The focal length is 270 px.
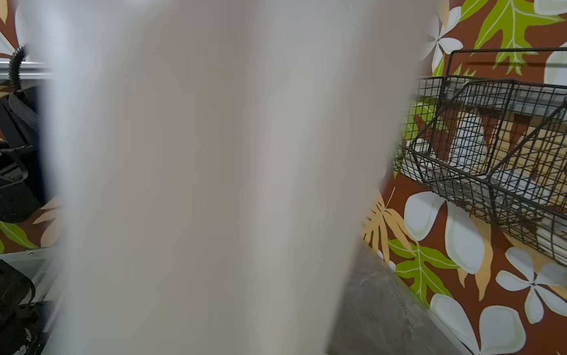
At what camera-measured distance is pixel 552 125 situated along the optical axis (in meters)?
0.382

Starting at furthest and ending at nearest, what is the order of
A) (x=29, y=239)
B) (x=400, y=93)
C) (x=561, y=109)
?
(x=29, y=239), (x=561, y=109), (x=400, y=93)

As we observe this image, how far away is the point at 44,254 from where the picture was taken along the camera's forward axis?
0.617m

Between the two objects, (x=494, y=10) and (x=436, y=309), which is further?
(x=436, y=309)

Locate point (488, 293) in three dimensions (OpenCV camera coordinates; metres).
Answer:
(0.339, 0.181, 0.478)

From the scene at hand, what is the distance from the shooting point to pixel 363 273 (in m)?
0.644

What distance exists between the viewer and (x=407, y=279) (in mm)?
651

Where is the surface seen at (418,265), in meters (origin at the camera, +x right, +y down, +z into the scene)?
(0.292, 0.182, 0.617)

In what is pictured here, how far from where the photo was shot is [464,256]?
515 millimetres

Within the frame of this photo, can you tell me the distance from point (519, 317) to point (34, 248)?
3.339 ft

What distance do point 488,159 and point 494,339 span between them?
0.278m

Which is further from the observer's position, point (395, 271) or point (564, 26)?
point (395, 271)

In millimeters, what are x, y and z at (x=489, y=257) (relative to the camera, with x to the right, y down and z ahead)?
(335, 124, 474)

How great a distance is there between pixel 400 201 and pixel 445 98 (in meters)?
0.238

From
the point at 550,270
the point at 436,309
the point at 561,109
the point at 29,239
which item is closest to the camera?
the point at 561,109

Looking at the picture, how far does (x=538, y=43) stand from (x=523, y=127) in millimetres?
100

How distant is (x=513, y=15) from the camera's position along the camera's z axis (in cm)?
42.1

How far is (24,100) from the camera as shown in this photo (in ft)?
0.885

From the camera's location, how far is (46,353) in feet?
1.329

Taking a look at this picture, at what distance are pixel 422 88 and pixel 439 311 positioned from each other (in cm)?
41.6

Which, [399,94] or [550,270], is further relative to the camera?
[550,270]

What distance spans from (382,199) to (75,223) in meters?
0.727

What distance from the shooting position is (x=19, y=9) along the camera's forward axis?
1.563 ft
